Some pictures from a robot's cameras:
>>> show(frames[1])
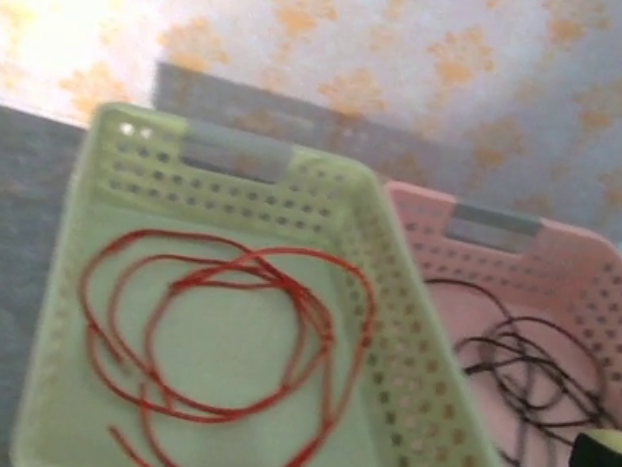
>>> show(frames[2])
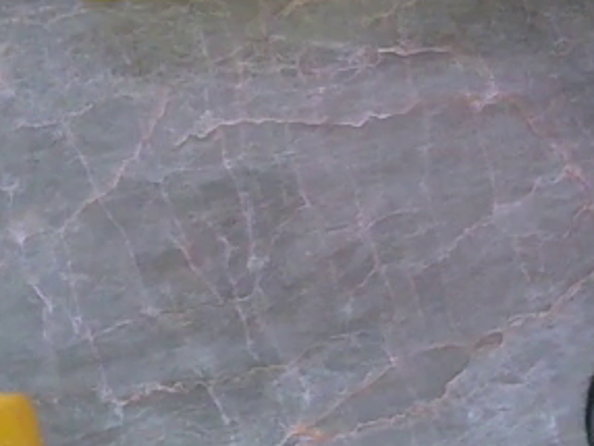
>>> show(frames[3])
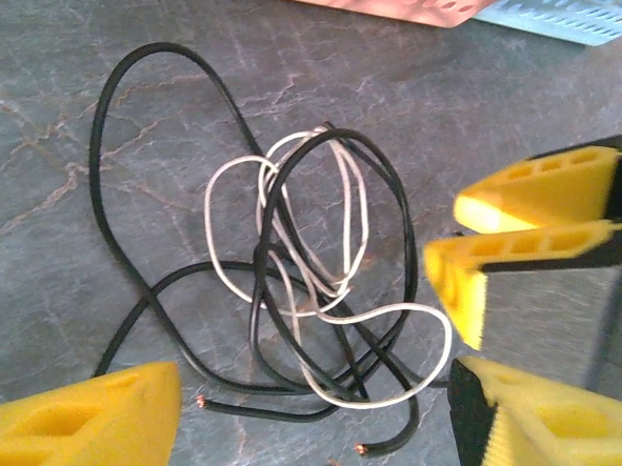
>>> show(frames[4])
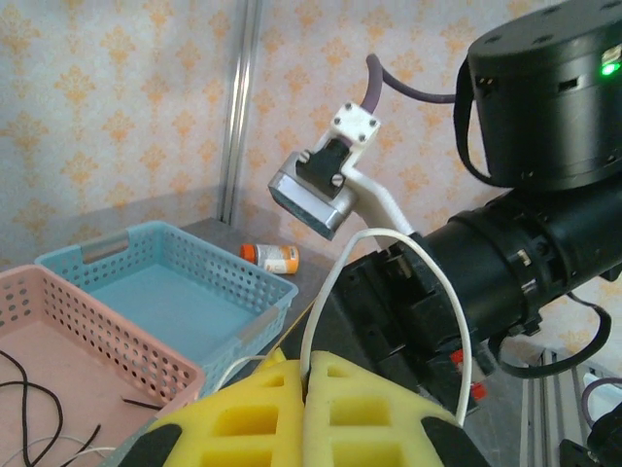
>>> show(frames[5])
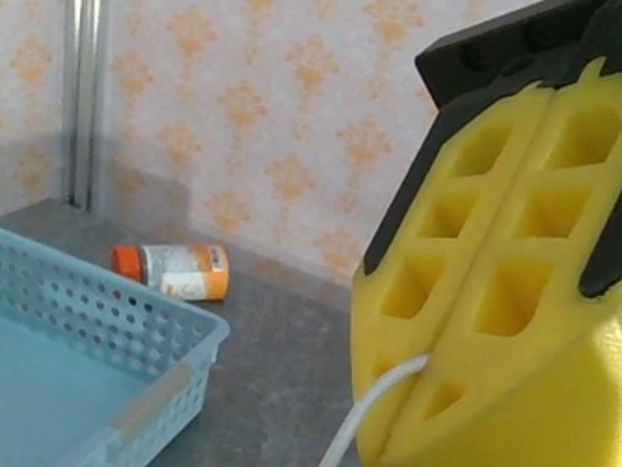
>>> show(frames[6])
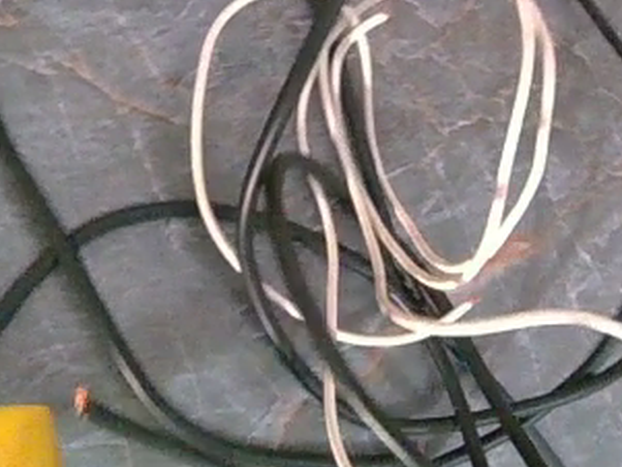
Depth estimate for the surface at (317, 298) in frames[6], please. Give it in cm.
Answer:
Approx. 16.6 centimetres.
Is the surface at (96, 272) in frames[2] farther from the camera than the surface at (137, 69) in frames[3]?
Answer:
Yes.
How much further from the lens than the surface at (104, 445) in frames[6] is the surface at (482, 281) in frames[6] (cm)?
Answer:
Approx. 4.2 centimetres.
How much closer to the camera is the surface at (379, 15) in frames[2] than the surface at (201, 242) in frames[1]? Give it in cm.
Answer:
21.2 centimetres.
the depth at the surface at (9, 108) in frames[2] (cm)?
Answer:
Approx. 25.8 centimetres.
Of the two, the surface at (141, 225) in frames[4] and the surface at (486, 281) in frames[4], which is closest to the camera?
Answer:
The surface at (486, 281) in frames[4].
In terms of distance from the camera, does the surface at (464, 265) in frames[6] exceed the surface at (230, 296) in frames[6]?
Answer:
Yes.
